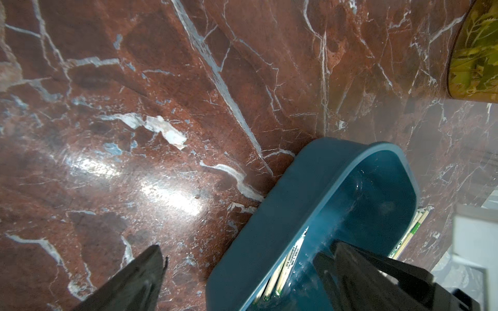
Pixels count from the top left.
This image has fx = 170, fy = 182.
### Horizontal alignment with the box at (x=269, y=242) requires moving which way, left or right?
right

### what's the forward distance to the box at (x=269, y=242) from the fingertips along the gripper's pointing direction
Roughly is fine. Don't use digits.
three centimetres

